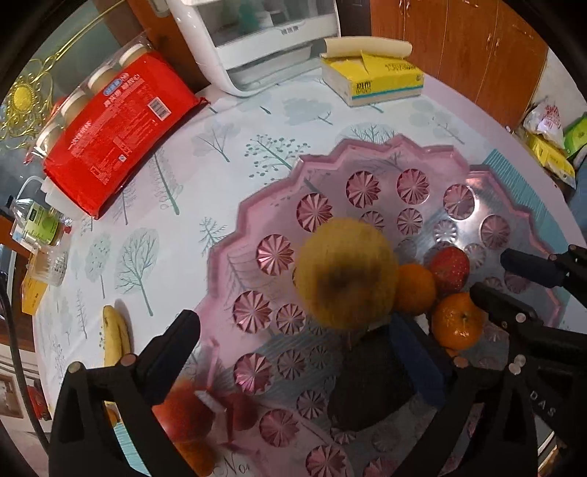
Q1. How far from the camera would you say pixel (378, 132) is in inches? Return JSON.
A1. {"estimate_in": 9}

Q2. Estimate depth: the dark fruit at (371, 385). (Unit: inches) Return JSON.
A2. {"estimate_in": 4}

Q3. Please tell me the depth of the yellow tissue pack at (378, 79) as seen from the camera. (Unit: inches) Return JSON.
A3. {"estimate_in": 9}

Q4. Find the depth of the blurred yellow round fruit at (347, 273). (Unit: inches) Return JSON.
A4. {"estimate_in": 5}

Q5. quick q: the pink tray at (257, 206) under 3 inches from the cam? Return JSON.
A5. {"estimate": false}

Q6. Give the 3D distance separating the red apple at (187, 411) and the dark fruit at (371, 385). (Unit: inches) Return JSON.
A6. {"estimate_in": 5}

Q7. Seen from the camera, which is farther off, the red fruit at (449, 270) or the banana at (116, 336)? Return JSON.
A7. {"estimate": "banana"}

